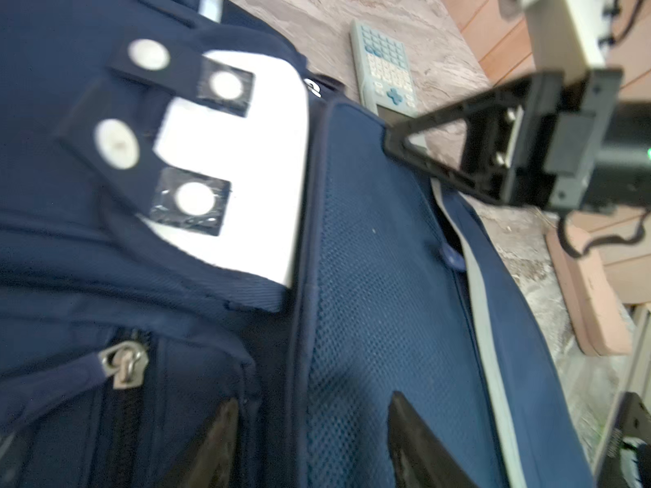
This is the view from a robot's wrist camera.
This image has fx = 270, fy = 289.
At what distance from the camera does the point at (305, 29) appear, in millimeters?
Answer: 315 millimeters.
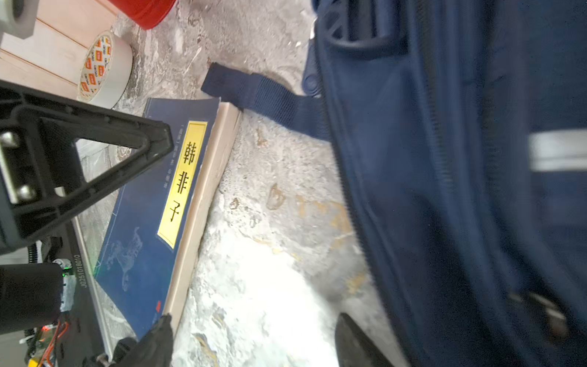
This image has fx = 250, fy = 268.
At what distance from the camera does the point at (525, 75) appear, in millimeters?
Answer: 87 millimeters.
